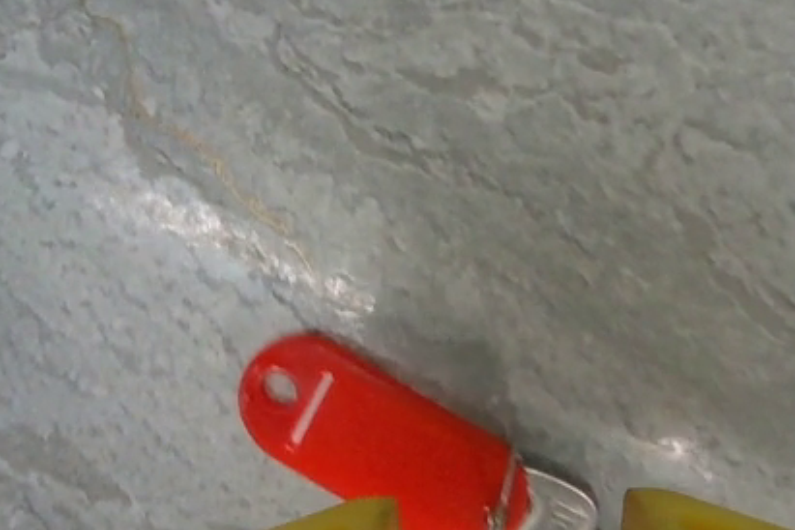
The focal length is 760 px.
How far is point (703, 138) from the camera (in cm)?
10.4
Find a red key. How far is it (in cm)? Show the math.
Location: (323, 412)
Endpoints: (249, 368), (519, 525)
Span in the image = √((519 − 249)² + (525 − 368)²) = 312 px
Physical span ≈ 4.9 cm
Depth = focal length × physical span ÷ span in the image = 760 × 4.9 ÷ 312 = 11.9 cm
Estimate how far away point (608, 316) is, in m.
0.112
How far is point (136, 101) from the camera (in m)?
0.110
